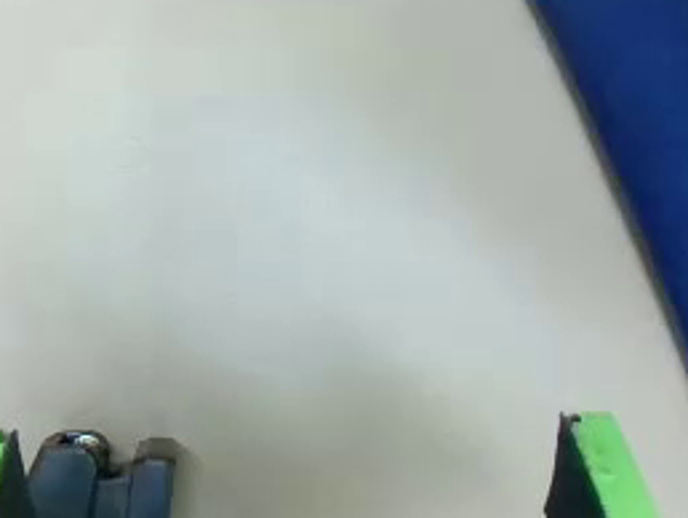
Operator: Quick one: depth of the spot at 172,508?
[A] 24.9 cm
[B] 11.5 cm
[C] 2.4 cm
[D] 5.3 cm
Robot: [A]
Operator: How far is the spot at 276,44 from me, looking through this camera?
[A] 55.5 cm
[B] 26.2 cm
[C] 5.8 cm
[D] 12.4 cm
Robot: [B]
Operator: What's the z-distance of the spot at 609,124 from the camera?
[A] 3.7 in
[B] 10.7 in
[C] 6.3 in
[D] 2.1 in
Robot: [B]
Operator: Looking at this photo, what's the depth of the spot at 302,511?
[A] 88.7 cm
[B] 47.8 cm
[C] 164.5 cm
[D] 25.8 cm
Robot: [D]
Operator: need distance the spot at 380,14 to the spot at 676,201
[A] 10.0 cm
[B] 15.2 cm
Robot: [A]
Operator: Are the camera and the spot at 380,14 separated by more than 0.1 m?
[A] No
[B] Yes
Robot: [B]
